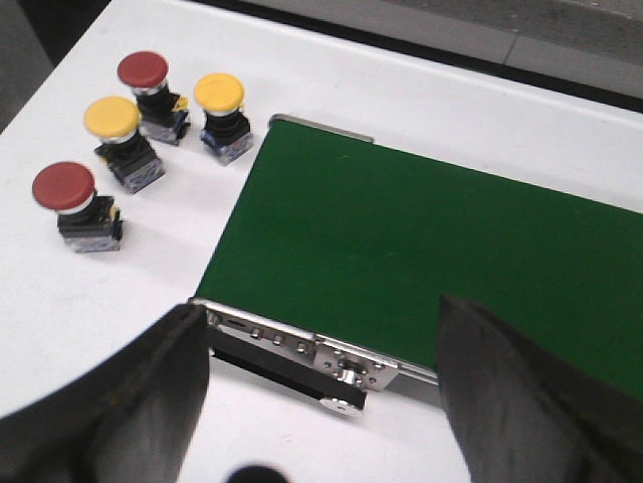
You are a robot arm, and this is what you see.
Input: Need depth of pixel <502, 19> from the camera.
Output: I'd say 44.3 centimetres.
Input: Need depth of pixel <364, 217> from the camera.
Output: I'd say 33.0 centimetres.
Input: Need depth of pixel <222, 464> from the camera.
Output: I'd say 31.4 centimetres.
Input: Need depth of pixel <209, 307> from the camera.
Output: I'd say 29.0 centimetres.
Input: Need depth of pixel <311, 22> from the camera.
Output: I'd say 51.9 centimetres.
